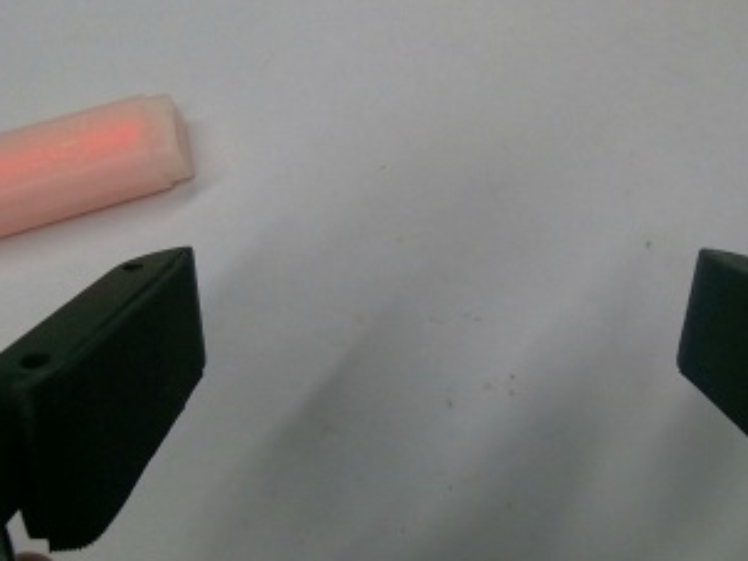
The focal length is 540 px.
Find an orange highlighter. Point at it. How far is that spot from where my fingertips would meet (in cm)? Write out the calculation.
Where the fingertips would meet: pixel (450, 274), depth ~ 11.2 cm
Orange highlighter: pixel (16, 181), depth ~ 13.5 cm
Forward = object depth - fingertip depth = 13.5 - 11.2 = 2.3 cm
Right of the fingertips ~ -10.8 cm
Down from the fingertips ~ -2.3 cm
Straight-line distance = sqrt(forward**2 + right**2 + down**2) = sqrt(2.3**2 + (-10.8)**2 + (-2.3)**2) = 11.3 cm
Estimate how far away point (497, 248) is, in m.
0.135
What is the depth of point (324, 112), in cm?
15.5
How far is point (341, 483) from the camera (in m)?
0.116
